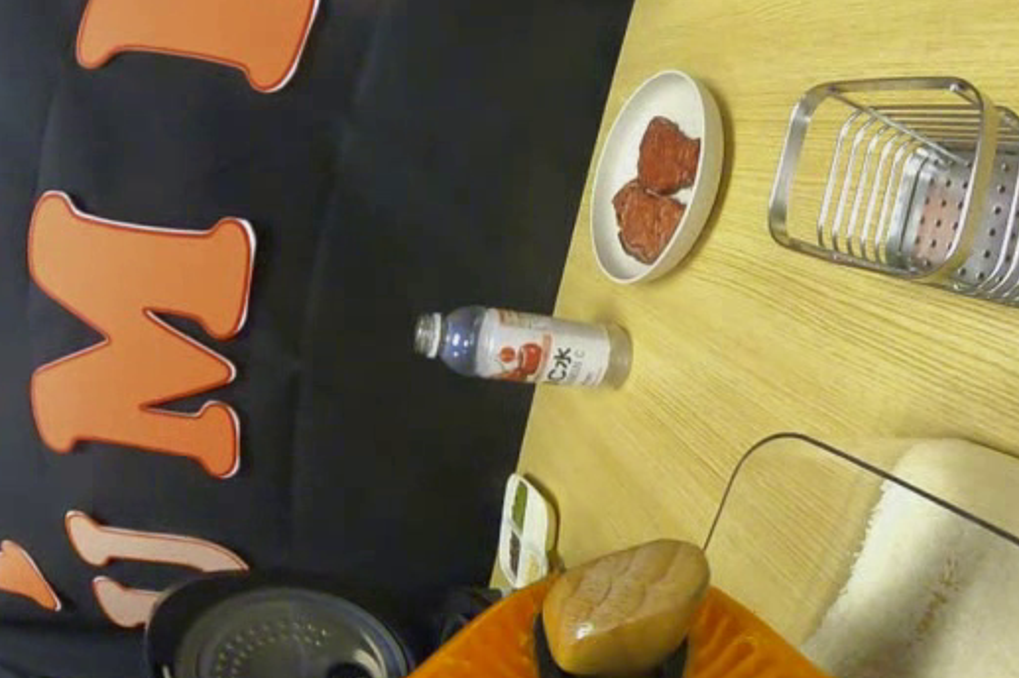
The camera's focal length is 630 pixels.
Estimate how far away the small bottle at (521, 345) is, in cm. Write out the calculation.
Real size ≈ 19.3 cm
Endpoints: (416, 334), (629, 358)
Size in the image = √((629 - 416)² + (358 - 334)²) = 214 px
Distance from the camera = focal length · real size / size in the image = 630 · 19.3 / 214 = 56.8 cm
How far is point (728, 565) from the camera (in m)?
0.395
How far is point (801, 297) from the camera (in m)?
0.385
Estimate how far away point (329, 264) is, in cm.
70.8
